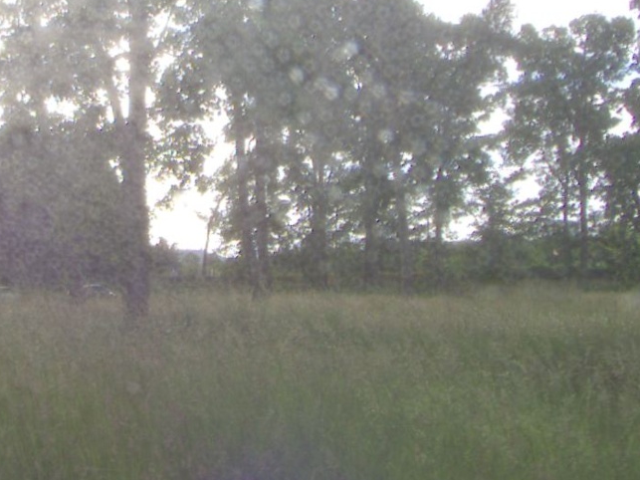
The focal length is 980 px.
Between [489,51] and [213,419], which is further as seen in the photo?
[489,51]

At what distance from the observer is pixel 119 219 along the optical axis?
71.1 feet

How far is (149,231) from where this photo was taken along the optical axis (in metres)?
20.2

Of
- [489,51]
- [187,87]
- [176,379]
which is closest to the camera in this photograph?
[176,379]

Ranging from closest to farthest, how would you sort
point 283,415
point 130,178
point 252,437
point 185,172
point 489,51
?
point 283,415
point 252,437
point 489,51
point 130,178
point 185,172

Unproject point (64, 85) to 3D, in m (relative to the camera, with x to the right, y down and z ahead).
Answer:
(-5.12, -3.02, 19.24)

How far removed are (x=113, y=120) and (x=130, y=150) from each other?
30.9 inches

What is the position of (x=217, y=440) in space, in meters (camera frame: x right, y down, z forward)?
(-0.49, 0.92, 4.67)

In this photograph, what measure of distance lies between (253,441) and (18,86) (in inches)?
741

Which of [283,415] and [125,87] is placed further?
[125,87]

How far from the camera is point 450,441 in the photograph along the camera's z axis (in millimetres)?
4269

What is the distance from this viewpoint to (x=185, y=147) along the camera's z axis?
21.3 meters

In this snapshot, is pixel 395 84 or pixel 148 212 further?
pixel 395 84

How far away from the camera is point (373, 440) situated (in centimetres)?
413

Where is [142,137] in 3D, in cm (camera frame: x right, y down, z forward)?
(-368, -206, 2016)

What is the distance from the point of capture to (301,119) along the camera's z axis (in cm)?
1995

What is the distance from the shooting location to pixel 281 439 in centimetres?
436

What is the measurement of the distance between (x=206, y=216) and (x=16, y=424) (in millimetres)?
46935

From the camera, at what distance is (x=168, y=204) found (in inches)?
881

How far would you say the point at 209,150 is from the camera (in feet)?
70.5

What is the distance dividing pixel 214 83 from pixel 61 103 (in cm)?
600

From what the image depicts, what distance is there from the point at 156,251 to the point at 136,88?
4.04 metres

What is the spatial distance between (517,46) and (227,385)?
173 inches
